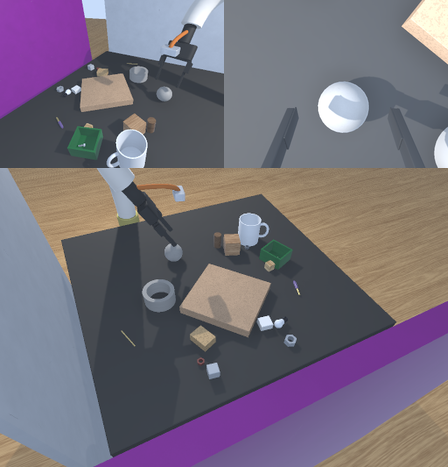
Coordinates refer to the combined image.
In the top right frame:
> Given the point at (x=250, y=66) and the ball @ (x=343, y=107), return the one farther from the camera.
The point at (x=250, y=66).
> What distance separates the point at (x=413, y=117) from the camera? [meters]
~0.241 meters.
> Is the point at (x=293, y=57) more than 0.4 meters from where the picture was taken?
No.
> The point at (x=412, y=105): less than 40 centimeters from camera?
Yes.
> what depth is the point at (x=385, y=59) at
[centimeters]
~23.8 centimeters.
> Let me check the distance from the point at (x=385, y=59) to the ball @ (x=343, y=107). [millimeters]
~111 millimeters.
